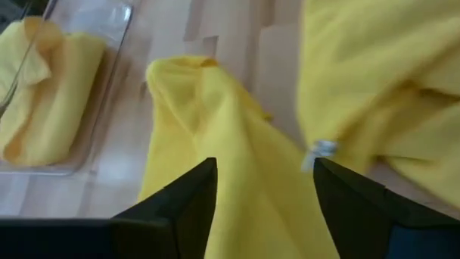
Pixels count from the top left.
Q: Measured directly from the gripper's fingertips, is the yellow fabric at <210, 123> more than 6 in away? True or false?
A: false
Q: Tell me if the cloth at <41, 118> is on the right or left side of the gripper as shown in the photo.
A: left
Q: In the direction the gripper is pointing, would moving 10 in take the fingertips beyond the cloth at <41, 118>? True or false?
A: true
